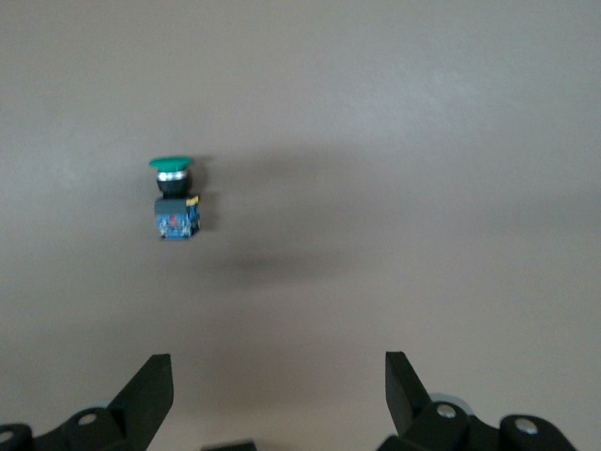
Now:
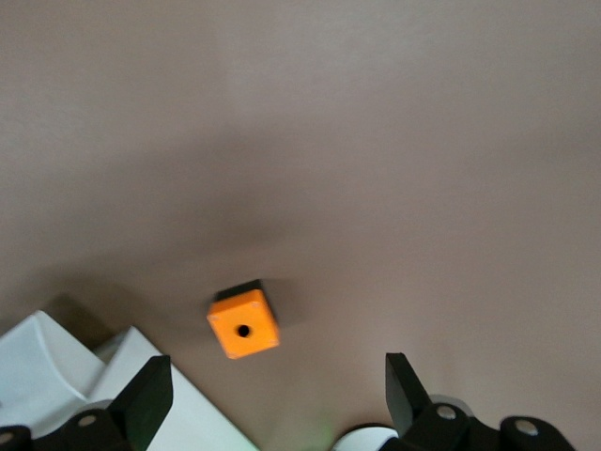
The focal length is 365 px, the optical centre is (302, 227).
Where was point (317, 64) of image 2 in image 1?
[335, 209]
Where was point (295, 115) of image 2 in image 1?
[304, 263]
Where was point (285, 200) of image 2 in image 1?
[286, 356]
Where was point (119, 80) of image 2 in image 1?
[109, 211]
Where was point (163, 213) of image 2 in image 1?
[146, 354]
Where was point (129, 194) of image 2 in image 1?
[110, 329]
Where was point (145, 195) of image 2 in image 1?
[127, 333]
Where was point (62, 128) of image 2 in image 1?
[46, 255]
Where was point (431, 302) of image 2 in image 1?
out of view
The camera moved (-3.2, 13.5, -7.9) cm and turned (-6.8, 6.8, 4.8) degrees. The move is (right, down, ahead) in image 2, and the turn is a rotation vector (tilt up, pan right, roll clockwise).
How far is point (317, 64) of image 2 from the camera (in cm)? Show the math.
In image 1: (335, 209)
Lens distortion: small
Corrected for the turn = (335, 209) rotated by (6.8, -6.8, -4.8) degrees = (288, 164)
Parallax in y = 164 - 64 = 100 px
Pixels from centre = 164 - 227 = -63 px
Depth = (focal length * move down - pixels from centre * move ahead) / parallax = (365 * 13.5 - (-63) * (-7.9)) / 100 = (4927.5 - 497.7) / 100 = 4429.8 / 100 = 44.3 cm
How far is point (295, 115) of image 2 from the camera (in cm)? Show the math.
In image 1: (304, 263)
Lens distortion: small
Corrected for the turn = (304, 263) rotated by (6.8, -6.8, -4.8) degrees = (262, 221)
Parallax in y = 221 - 115 = 106 px
Pixels from centre = 221 - 227 = -6 px
Depth = (focal length * move down - pixels from centre * move ahead) / parallax = (365 * 13.5 - (-6) * (-7.9)) / 106 = (4927.5 - 47.4) / 106 = 4880.1 / 106 = 46.0 cm
